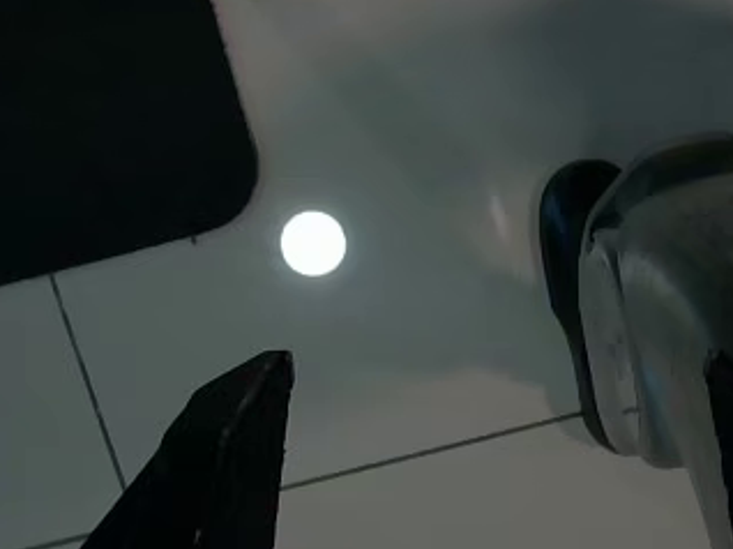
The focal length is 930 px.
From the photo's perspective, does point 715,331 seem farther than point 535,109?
No

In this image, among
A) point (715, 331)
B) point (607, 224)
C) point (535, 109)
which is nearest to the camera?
point (715, 331)

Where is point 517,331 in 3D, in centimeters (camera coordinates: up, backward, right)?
(-3.6, -58.4, 9.7)

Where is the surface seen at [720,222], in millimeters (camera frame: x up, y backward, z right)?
(10, -172, 68)

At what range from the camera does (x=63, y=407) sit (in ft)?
1.962

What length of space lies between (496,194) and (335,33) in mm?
138

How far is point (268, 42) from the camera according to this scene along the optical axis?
55.1cm

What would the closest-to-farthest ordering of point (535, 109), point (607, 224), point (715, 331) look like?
point (715, 331) → point (607, 224) → point (535, 109)

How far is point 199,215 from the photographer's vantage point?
0.573m

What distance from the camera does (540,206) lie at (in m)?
0.566

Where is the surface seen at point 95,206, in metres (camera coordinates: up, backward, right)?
(0.041, -0.573, -0.164)

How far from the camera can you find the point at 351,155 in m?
0.565

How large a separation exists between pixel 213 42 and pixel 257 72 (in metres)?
0.030

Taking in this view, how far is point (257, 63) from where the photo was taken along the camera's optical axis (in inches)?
21.81

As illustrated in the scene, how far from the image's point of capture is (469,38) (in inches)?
21.65

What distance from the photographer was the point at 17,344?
23.28 inches

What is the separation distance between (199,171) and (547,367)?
0.820 feet

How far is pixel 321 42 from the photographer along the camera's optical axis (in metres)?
0.551

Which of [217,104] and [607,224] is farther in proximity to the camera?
[217,104]

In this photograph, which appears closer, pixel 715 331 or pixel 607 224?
pixel 715 331

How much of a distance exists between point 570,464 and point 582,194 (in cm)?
18.1

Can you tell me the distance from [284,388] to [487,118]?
469mm

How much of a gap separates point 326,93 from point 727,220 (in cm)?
40.8
